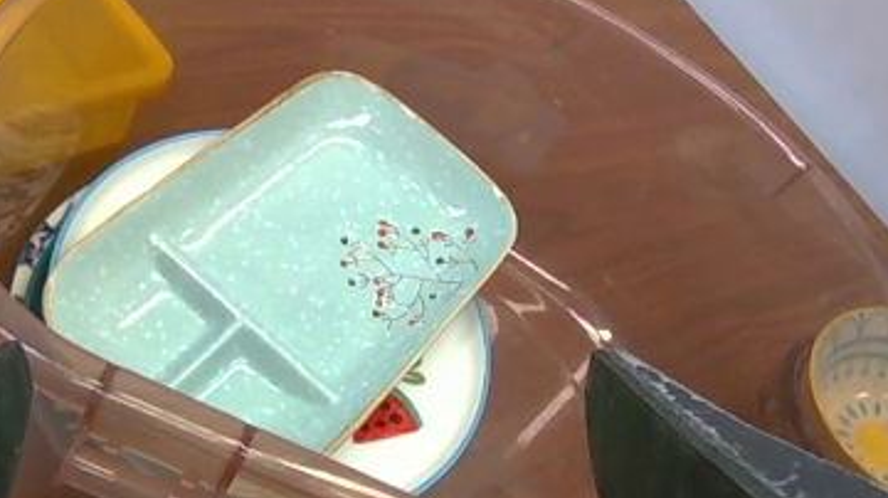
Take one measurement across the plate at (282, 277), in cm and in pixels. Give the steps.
Physical span: about 13.7 cm
Edges: (176, 170), (407, 370)
Span in the image = sqrt((407 - 176)^2 + (370 - 170)^2) = 306 px
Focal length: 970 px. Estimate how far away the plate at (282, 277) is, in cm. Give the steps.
Depth = focal length * physical span / span in the image = 970 * 13.7 / 306 = 43.4 cm
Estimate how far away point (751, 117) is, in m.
0.494
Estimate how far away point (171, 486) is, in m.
0.269
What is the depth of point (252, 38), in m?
0.511
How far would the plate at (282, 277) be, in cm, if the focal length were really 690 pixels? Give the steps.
Depth = focal length * physical span / span in the image = 690 * 13.7 / 306 = 30.9 cm
